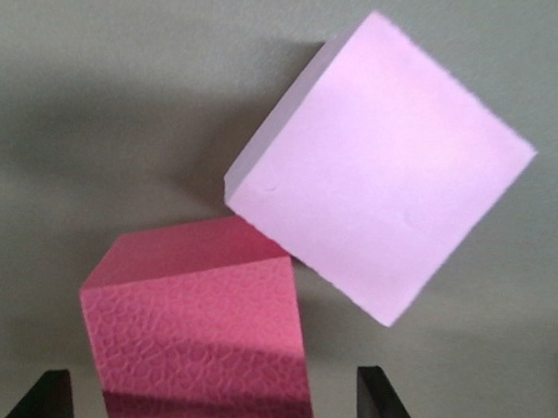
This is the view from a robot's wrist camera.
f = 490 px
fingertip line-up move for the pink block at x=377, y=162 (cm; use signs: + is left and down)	[-4.4, -7.3]
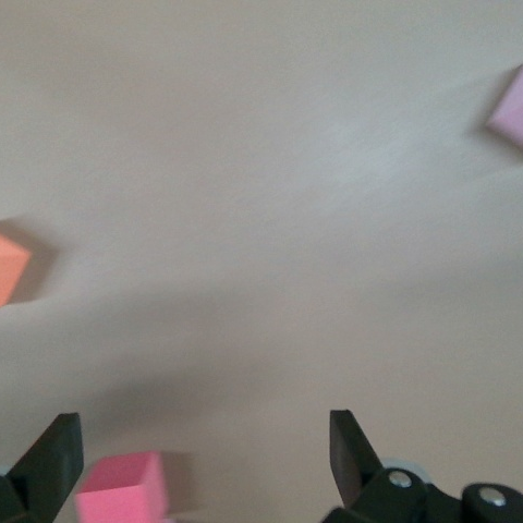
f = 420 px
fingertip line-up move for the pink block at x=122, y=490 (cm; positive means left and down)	[+8.5, +16.0]
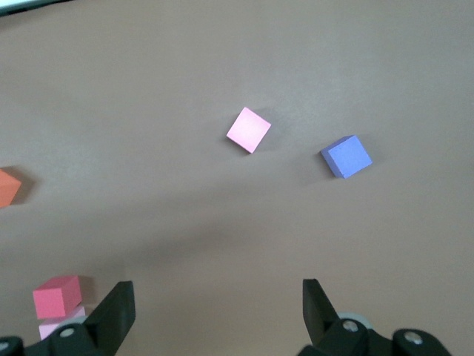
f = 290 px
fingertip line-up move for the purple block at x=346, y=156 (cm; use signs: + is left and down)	[-21.1, -6.0]
